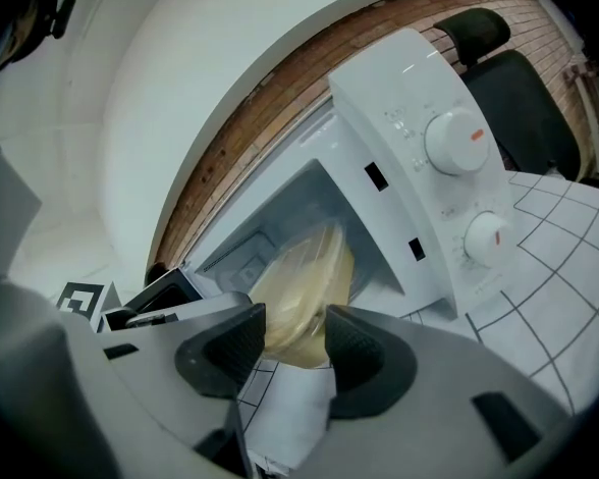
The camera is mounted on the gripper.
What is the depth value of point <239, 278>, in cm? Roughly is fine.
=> Around 36 cm.
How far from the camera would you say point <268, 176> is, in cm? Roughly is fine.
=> It's 14 cm away.
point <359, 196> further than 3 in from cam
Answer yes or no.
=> yes
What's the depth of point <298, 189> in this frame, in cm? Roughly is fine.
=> 40 cm.
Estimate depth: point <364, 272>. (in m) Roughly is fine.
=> Estimated at 0.23 m.
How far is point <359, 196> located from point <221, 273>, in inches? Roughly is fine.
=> Around 12 in, point to point.
